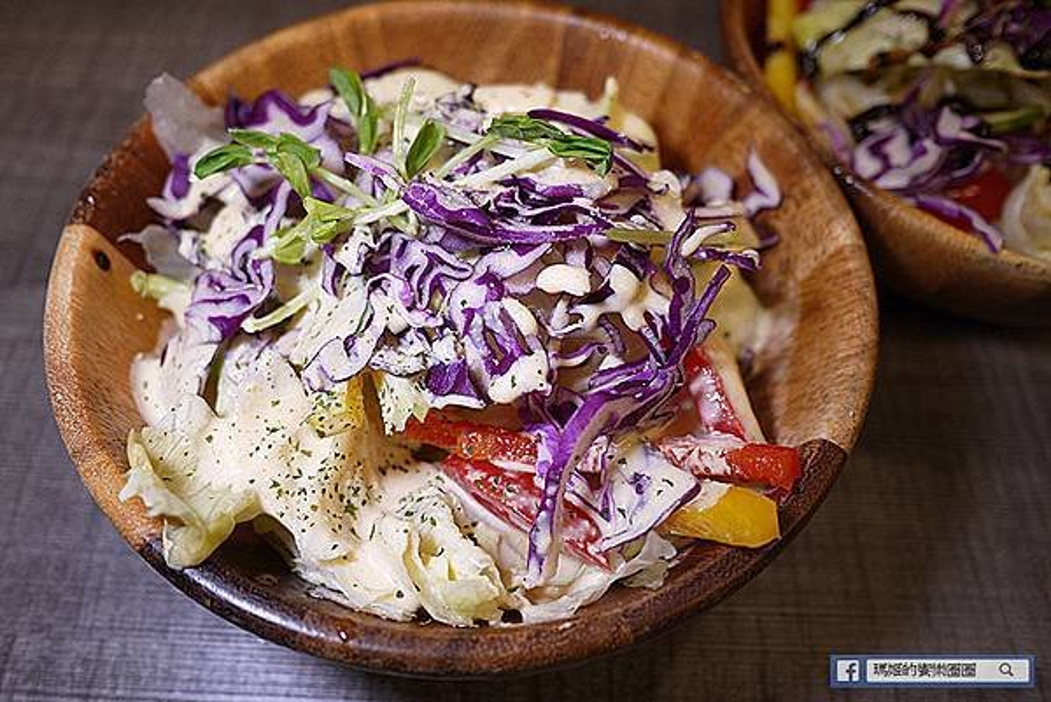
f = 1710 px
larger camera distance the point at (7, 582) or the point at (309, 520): point at (7, 582)
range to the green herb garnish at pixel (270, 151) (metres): 0.382
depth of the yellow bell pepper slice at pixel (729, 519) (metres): 0.352
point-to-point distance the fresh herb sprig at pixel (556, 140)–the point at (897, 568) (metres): 0.151
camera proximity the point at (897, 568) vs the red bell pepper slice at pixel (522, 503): red bell pepper slice at pixel (522, 503)
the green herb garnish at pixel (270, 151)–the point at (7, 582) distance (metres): 0.131
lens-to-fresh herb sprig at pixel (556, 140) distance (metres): 0.371
